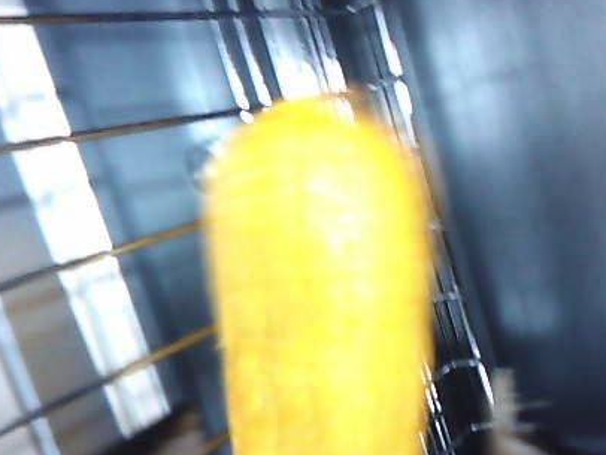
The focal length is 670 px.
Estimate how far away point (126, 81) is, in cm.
22.6
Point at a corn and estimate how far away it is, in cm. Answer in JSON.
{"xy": [324, 382], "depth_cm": 13.0}
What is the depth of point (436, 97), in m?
0.285
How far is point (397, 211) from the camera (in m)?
0.133
